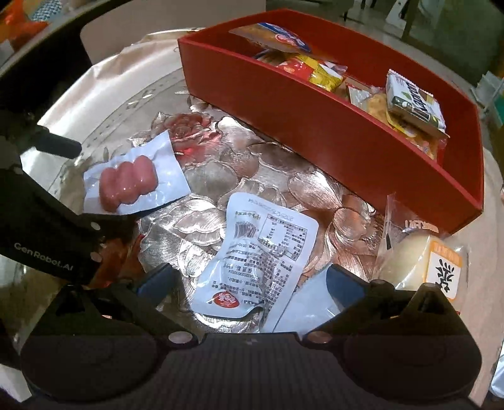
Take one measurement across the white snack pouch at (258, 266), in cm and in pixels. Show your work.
Actual span ≈ 5.5 cm
Edges: (218, 251), (297, 281)
Span in pixels = √((297 - 218)² + (281 - 251)²) = 85 px
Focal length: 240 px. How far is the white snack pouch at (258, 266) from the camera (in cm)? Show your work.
Distance = focal length · actual span / span in pixels = 240 · 5.5 / 85 = 15.5 cm
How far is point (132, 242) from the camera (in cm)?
15.5
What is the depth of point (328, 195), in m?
0.170
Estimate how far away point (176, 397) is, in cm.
3.5
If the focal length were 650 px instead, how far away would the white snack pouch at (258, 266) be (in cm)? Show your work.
Distance = focal length · actual span / span in pixels = 650 · 5.5 / 85 = 42.1 cm
